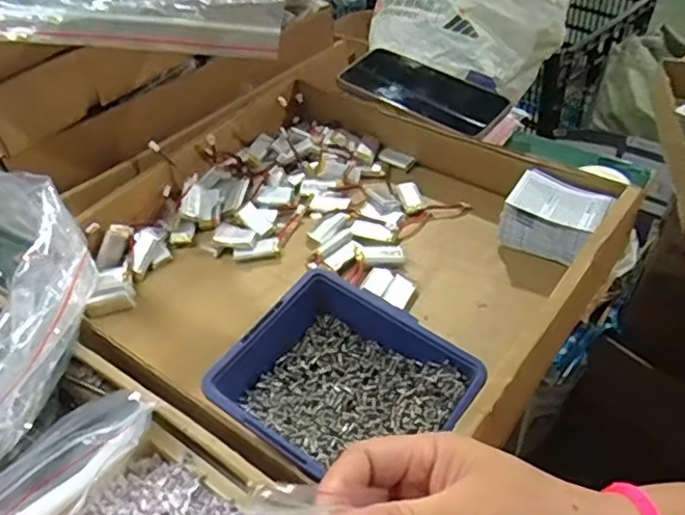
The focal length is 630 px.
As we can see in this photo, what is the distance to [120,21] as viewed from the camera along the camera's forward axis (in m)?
0.449

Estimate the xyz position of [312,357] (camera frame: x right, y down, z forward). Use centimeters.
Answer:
(-2.0, 6.9, 43.1)

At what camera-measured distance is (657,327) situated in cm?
87.6

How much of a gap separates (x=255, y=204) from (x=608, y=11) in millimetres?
1606

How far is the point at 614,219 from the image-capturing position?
461 mm

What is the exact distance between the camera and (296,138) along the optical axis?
64.6cm

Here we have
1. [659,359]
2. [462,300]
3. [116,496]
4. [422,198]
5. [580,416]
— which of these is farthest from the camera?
[580,416]

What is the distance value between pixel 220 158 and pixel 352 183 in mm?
137

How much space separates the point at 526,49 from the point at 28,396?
1205 mm

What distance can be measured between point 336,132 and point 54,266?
12.45 inches

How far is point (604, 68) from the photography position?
1.565 meters

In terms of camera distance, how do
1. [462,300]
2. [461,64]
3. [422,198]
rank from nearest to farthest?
[462,300] < [422,198] < [461,64]

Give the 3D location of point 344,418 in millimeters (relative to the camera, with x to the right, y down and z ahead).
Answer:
(1, 102, 397)

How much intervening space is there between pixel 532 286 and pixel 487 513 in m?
0.293

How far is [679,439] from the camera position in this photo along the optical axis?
0.947 meters

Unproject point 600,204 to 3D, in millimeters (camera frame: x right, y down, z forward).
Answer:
(206, -43, 500)

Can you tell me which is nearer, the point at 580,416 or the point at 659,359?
the point at 659,359

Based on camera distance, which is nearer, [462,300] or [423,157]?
[462,300]

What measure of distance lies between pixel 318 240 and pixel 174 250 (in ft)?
0.424

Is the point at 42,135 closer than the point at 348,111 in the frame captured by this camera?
Yes

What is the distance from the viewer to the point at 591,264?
441 millimetres

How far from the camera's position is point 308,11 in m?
0.668

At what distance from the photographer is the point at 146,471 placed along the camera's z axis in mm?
394
